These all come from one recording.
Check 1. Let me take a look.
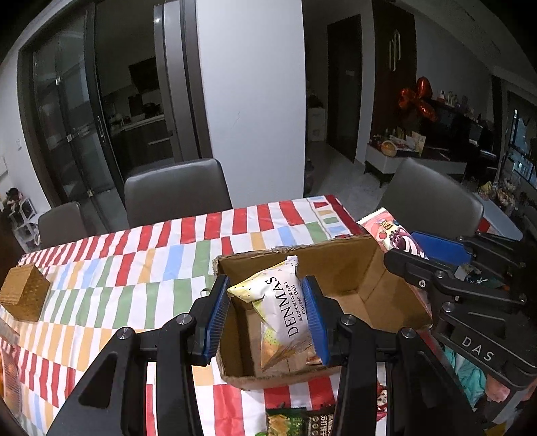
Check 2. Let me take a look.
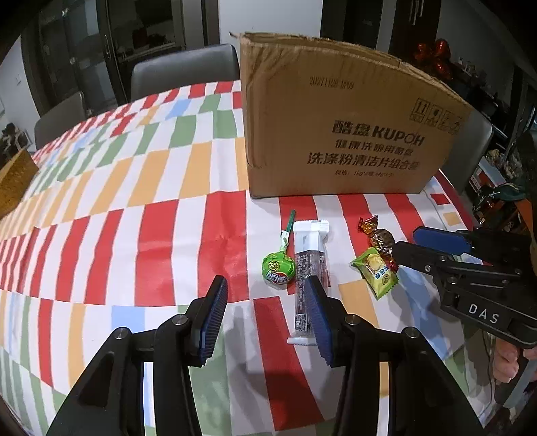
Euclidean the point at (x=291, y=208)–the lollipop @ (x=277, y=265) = 7.5 cm
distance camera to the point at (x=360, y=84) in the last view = 11.5 cm
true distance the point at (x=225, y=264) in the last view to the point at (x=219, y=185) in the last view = 9.5 cm
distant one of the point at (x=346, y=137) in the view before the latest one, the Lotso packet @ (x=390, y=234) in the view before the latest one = the point at (x=346, y=137) in the view before the latest one
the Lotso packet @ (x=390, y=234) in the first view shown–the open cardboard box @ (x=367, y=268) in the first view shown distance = 19.6 cm
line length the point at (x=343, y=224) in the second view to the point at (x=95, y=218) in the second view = 29.4 cm
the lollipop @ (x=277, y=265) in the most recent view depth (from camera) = 14.8 cm
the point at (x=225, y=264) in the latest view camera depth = 17.1 cm
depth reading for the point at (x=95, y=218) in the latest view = 19.6 cm
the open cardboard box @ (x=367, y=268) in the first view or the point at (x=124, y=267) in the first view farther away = the point at (x=124, y=267) in the first view
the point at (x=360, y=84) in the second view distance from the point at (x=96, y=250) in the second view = 29.0 cm
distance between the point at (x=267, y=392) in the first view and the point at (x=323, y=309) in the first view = 25.2 cm
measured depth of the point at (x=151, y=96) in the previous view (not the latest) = 254.7 cm
